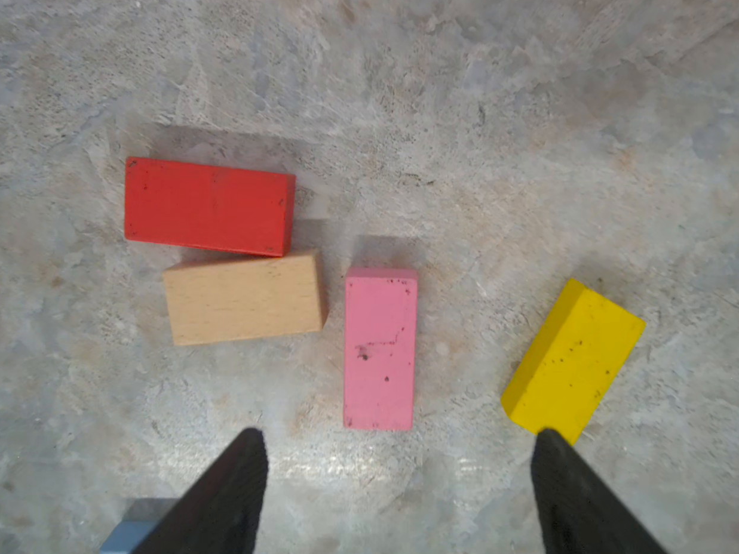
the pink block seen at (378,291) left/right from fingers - left 1.1 cm
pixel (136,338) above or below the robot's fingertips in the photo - above
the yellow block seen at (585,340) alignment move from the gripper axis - right 7.3 cm and down 2.6 cm
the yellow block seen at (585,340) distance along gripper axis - 6.5 cm
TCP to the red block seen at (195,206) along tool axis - 7.7 cm
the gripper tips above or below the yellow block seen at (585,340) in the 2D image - below
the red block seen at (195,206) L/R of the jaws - left
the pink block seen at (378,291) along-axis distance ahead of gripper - 6.9 cm
